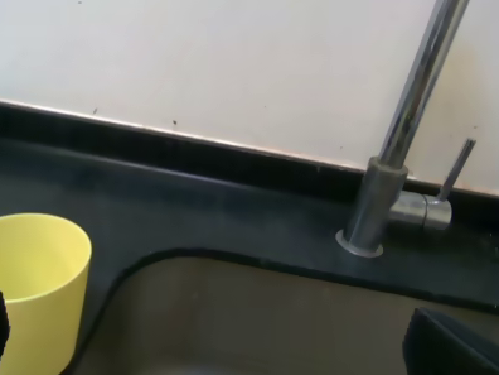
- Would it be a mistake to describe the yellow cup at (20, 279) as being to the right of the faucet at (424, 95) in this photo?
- Yes
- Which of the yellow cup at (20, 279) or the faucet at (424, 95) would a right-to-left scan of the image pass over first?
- The faucet
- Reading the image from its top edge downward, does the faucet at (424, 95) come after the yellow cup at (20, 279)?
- No
